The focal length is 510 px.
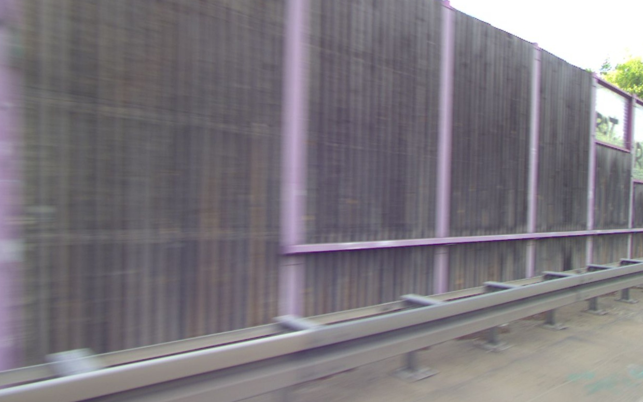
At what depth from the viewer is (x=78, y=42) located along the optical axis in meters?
2.83

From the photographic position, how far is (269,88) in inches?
151

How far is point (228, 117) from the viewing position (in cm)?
357

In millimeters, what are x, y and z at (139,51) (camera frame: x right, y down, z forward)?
(-1085, -861, 3071)

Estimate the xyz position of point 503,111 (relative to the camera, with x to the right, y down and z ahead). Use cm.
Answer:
(215, -101, 612)

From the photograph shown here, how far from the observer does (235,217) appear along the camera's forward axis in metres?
3.63

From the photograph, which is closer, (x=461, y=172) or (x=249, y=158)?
(x=249, y=158)

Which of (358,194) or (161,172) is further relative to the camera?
(358,194)

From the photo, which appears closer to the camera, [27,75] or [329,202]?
[27,75]

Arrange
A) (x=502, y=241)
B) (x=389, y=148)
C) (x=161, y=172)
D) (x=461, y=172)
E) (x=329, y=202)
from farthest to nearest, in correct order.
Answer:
(x=502, y=241) > (x=461, y=172) > (x=389, y=148) > (x=329, y=202) > (x=161, y=172)

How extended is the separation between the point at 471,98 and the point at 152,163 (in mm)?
3748

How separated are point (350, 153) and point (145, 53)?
1872 millimetres

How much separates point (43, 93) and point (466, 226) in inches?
170

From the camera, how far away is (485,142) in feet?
19.1

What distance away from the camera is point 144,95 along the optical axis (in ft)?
10.3

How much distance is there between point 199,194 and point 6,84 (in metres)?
1.26

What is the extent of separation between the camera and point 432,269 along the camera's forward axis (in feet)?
17.0

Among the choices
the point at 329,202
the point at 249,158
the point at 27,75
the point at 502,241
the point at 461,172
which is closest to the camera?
the point at 27,75

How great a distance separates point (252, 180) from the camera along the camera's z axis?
147 inches

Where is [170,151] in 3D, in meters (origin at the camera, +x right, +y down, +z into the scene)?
(-0.95, -0.30, 3.24)

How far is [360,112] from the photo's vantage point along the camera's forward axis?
14.7ft

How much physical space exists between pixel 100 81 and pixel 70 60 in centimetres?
19

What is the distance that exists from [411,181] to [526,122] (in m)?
2.31
